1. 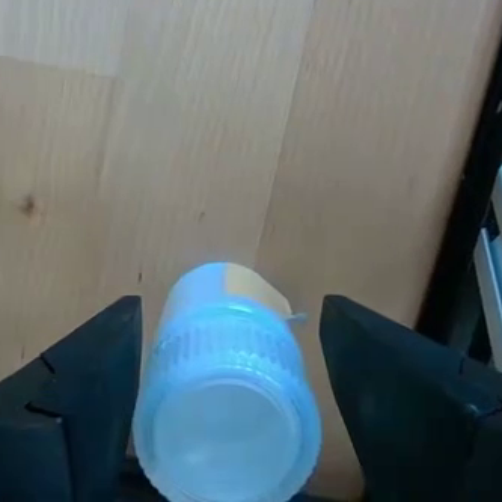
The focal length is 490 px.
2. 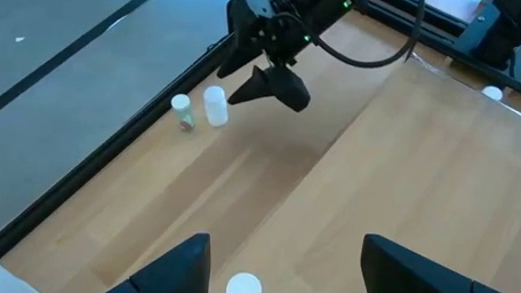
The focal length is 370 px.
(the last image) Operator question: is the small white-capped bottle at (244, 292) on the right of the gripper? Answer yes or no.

No.

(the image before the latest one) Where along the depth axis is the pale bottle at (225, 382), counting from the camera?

7.8 cm.

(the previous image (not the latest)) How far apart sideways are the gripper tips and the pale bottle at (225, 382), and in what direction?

0.3 cm left.

